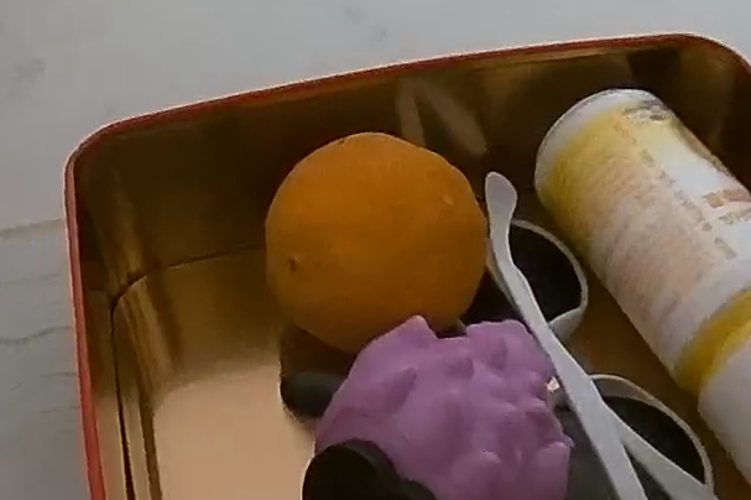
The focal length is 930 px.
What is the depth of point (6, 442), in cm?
23.5
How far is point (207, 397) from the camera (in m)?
0.237
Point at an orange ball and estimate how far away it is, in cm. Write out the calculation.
Pixel: (374, 227)
Edges: (268, 266), (482, 209)
Apparent size = √((482 - 268)² + (266 - 209)²) = 221 px
Real size ≈ 5.2 cm
Depth = focal length · real size / apparent size = 930 · 5.2 / 221 = 21.9 cm
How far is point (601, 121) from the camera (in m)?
0.226
